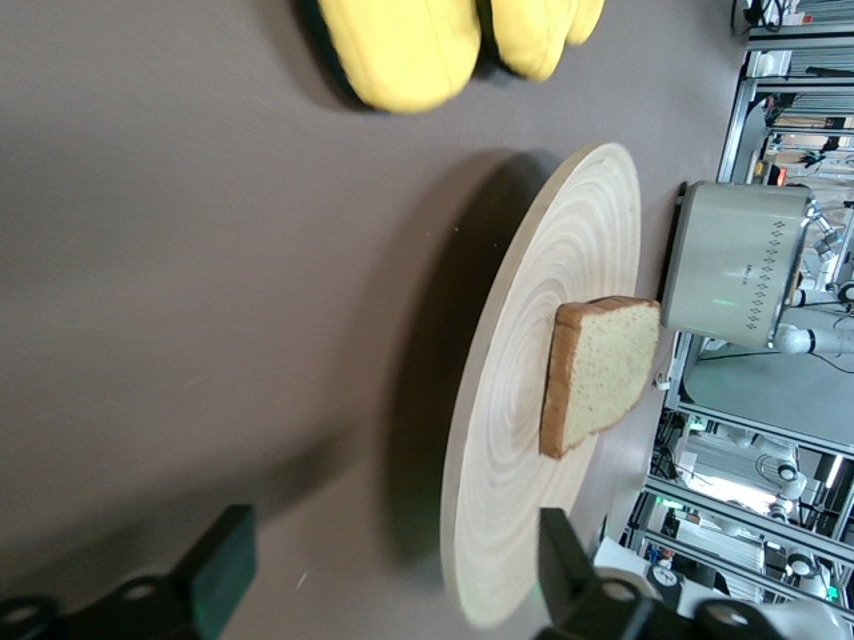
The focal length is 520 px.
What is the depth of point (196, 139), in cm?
12.6
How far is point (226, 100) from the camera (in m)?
0.13
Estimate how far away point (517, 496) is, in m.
0.33
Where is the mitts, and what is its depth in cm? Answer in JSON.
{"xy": [400, 47], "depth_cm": 16.4}
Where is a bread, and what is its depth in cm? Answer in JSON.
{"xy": [601, 371], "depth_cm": 35.4}
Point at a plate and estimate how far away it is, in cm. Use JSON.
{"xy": [493, 442], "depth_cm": 27.6}
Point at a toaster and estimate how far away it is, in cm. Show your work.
Position in the image: (733, 260)
Edges: (718, 339), (751, 185)
Apparent size = √((751 - 718)² + (339 - 185)²) = 157 px
Real size ≈ 25.2 cm
Depth = focal length × real size / apparent size = 520 × 25.2 / 157 = 83.5 cm
